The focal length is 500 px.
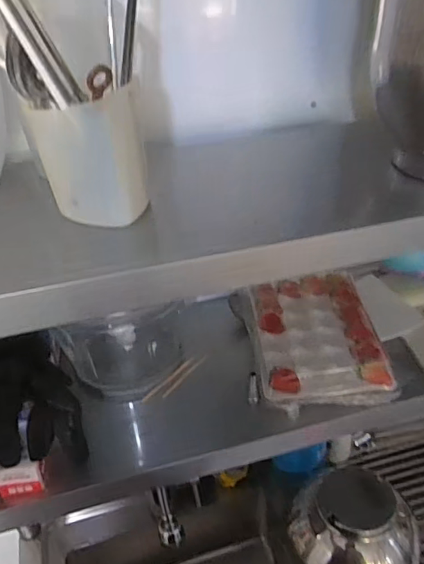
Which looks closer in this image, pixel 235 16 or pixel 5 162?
pixel 5 162

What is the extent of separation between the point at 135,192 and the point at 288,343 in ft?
0.895

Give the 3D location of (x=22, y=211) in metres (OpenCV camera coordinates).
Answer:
(-0.204, -0.072, 0.557)

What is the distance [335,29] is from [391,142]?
0.206m

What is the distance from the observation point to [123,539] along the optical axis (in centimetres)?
94.6

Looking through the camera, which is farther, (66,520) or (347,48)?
(66,520)

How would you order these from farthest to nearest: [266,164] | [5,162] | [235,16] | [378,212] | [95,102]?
[266,164]
[235,16]
[378,212]
[5,162]
[95,102]

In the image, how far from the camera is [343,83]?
709 millimetres

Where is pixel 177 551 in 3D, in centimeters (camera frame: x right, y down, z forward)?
(-7.0, 54.6, 96.2)

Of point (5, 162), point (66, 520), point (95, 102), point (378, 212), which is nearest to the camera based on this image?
point (95, 102)

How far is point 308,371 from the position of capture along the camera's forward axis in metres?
0.590

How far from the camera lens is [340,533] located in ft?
2.199

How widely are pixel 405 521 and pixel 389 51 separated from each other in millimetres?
616

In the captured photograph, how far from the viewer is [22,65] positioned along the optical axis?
1.148 feet

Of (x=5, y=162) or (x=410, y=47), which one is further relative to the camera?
(x=5, y=162)

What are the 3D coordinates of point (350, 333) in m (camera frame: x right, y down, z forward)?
(0.172, 0.067, 0.622)

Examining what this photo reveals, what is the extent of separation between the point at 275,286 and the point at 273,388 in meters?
0.176

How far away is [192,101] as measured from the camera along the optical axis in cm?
69.1

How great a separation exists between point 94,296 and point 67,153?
124 millimetres

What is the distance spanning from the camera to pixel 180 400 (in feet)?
2.582

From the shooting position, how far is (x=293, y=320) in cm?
66.2

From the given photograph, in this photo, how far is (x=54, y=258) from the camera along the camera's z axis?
1.887ft

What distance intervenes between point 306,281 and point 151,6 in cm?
37.6
